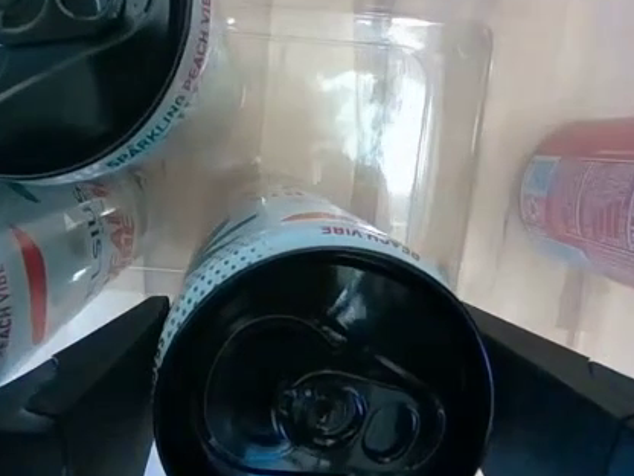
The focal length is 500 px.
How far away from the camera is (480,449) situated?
83 mm

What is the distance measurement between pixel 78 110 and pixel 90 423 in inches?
1.74

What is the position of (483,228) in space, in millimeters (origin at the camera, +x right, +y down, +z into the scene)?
(78, -5, 244)

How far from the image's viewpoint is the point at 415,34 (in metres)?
0.224

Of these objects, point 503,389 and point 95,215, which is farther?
point 95,215

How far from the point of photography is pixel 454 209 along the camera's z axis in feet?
0.790

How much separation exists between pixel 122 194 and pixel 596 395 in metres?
0.146

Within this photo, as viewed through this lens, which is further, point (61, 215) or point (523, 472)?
point (61, 215)

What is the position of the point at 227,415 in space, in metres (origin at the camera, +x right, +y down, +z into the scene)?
(-0.014, 0.028, 0.076)

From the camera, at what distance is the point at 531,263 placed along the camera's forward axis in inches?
9.83

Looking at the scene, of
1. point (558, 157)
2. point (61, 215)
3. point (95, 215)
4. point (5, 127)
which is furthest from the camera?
point (558, 157)

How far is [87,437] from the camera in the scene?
62 millimetres

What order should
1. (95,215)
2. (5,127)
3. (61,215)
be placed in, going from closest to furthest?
(5,127)
(61,215)
(95,215)

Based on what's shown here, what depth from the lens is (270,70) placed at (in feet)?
0.720

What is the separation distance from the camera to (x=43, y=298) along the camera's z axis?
3.63 inches

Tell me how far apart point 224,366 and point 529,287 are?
21.2cm

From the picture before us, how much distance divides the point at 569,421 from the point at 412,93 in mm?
182

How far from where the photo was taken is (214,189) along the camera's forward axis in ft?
0.742

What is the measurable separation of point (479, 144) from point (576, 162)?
0.044m

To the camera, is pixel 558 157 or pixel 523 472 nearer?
pixel 523 472

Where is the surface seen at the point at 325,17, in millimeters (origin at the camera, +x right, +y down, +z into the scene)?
(3, -97, 218)

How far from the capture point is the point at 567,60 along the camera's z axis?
0.233 metres

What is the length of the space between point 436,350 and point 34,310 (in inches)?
2.87
